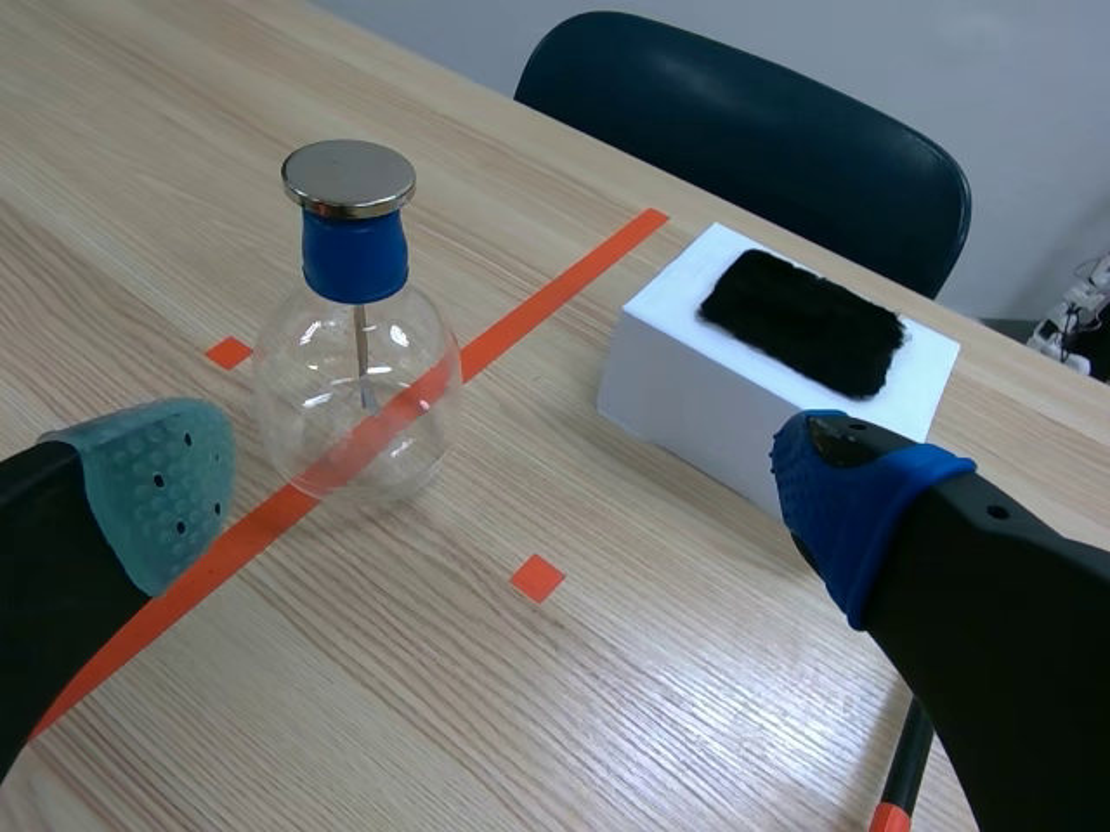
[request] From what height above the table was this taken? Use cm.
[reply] The camera is at 29.1 centimeters.
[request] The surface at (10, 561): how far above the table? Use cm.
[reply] Its height is 21.5 centimeters.
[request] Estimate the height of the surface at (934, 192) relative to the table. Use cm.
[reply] It's 5.0 centimeters up.
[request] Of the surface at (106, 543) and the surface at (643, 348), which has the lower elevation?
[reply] It's the surface at (643, 348).
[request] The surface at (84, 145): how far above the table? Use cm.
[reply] Its height is 0.0 centimeters.
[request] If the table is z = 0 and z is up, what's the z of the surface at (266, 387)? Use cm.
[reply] It's 6.8 centimeters up.
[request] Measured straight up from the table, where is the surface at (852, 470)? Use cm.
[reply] It's 22.0 centimeters up.
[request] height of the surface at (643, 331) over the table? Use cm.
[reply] Its height is 6.9 centimeters.
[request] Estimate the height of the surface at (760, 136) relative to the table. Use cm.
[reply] Its height is 3.2 centimeters.
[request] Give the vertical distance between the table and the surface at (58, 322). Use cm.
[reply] It's 0.0 centimeters up.
